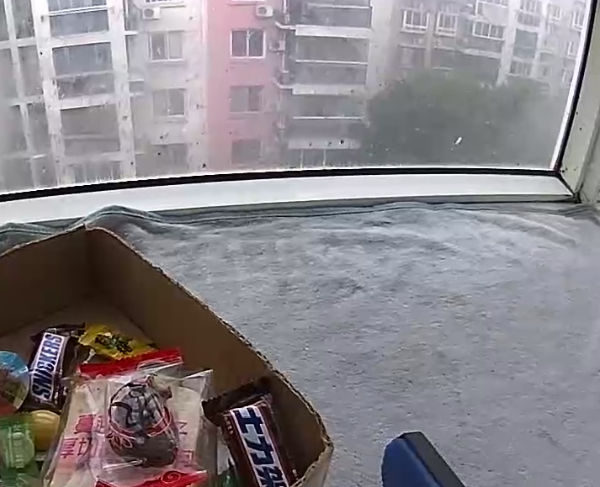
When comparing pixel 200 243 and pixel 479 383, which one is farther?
pixel 200 243

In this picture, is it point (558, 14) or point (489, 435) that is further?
point (558, 14)

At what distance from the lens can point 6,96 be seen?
41.7 cm

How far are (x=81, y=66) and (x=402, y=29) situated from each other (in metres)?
0.32

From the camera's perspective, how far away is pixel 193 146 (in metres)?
0.51

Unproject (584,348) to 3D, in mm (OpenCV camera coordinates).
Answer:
(258, 83, 406)

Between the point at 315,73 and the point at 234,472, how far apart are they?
15.15 inches

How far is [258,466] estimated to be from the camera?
0.810 feet

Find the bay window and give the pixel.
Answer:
(214,44)

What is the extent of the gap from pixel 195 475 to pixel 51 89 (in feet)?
1.24

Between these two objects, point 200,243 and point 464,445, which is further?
point 200,243

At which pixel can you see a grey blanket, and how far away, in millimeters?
(466, 363), 378 millimeters

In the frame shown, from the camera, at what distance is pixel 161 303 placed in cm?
33.5

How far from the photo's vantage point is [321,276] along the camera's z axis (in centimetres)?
44.6

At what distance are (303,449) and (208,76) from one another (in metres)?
0.35

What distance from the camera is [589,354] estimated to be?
40.0 cm

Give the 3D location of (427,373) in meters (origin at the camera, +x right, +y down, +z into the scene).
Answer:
(0.097, 0.092, 0.366)

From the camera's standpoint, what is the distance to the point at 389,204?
0.55 metres

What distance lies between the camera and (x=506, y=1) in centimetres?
50.6
